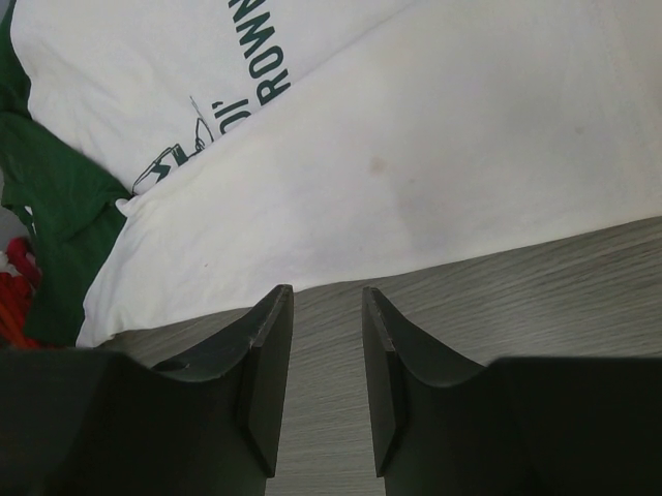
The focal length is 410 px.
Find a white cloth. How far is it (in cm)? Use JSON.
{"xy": [479, 128], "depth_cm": 20.6}
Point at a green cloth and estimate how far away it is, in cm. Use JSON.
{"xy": [74, 224], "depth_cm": 41.7}
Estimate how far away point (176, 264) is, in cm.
35.7
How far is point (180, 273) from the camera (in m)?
0.36
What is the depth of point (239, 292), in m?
0.32
